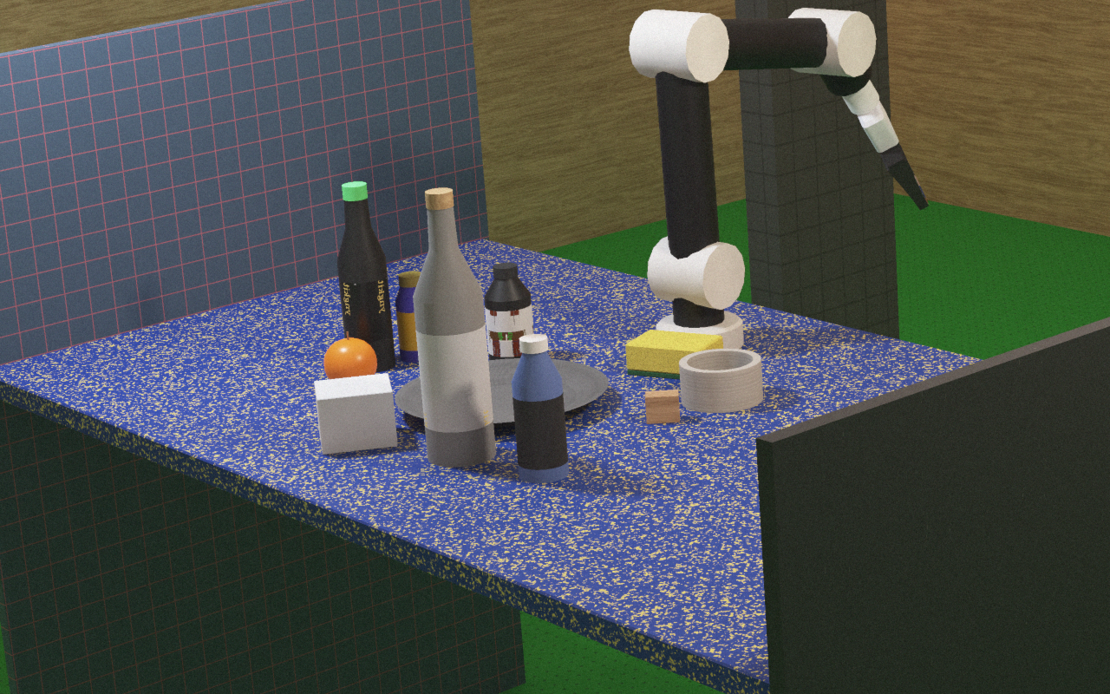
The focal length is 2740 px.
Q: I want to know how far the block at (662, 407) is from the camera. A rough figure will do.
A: 10 ft.
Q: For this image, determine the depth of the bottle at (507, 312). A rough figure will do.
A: 11 ft.
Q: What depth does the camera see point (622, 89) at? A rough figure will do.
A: 22 ft.
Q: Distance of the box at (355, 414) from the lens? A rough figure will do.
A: 10 ft.
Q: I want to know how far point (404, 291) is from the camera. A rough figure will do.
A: 11 ft.
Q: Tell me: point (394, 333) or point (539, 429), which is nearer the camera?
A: Point (539, 429).
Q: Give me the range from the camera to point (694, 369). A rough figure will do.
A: 10 ft.
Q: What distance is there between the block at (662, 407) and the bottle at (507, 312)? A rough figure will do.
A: 1 ft.
